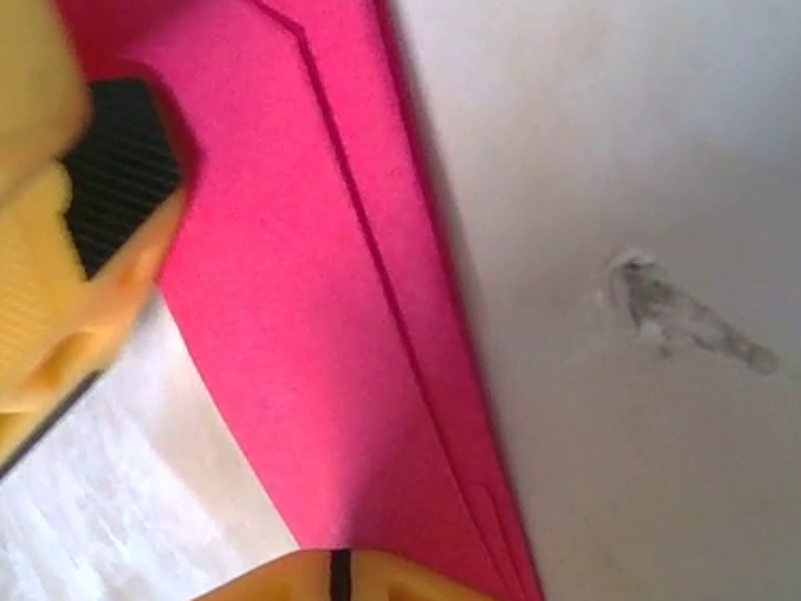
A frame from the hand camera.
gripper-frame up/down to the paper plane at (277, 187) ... Up 4.5 centimeters.
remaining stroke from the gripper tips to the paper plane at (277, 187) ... 0.9 centimeters.
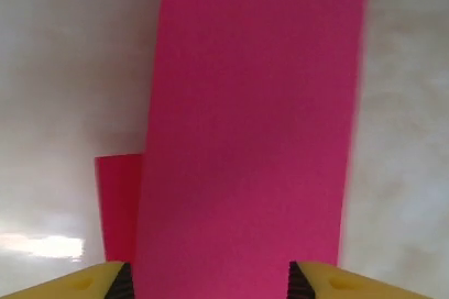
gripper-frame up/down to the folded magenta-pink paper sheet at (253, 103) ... Up 1.1 centimeters.
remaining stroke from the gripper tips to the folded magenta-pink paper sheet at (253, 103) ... 7.2 centimeters.
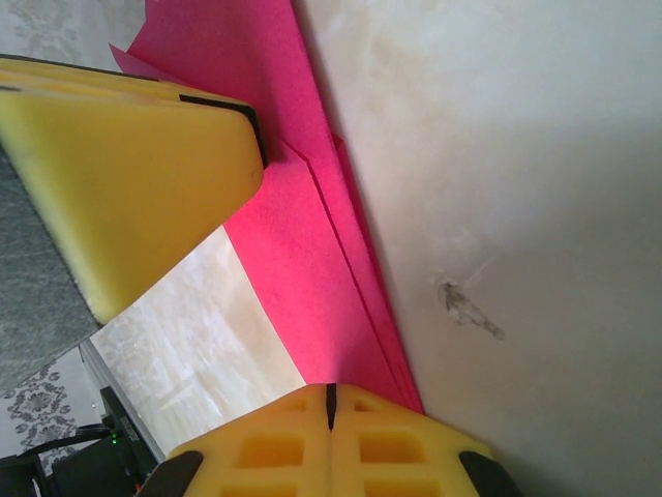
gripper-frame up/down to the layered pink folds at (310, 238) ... Up 3.8 centimeters.
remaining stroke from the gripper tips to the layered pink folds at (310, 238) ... 1.0 centimeters.
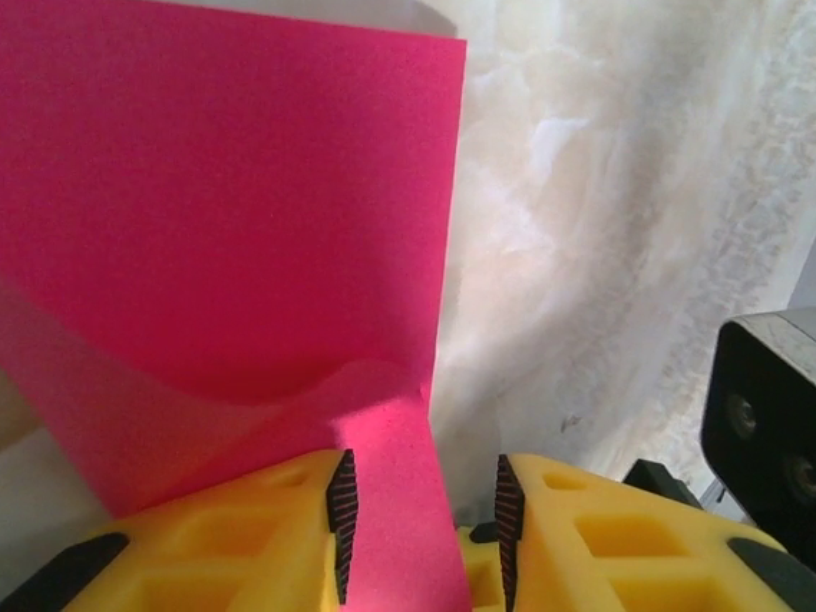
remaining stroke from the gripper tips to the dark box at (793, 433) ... 1.3 centimeters.
